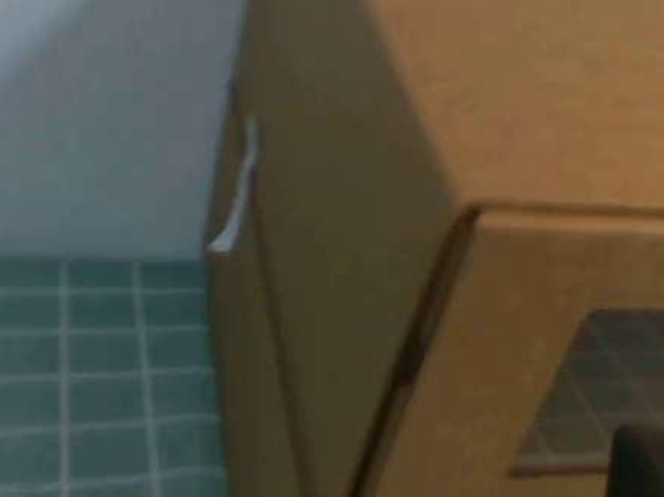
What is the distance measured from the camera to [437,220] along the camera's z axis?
0.25 metres

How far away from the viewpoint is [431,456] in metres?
0.29

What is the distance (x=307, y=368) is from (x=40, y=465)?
21.9 cm

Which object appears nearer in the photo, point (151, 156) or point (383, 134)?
point (383, 134)

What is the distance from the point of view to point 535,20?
14.15 inches

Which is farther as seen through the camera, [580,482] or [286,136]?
[286,136]

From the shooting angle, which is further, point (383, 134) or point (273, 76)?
point (273, 76)

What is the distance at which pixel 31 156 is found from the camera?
635mm

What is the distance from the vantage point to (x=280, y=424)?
40.5 centimetres

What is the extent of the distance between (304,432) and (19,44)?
1.154 ft

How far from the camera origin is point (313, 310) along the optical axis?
14.50 inches

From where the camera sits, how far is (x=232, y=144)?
590mm

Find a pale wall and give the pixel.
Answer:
[17, 58]

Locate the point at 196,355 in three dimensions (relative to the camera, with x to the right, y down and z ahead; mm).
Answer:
(-89, 71, 607)

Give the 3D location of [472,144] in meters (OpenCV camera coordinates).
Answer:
(0.040, -0.030, 0.266)

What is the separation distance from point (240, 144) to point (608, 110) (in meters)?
0.30

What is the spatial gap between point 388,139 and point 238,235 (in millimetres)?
259

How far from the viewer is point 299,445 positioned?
14.55 inches
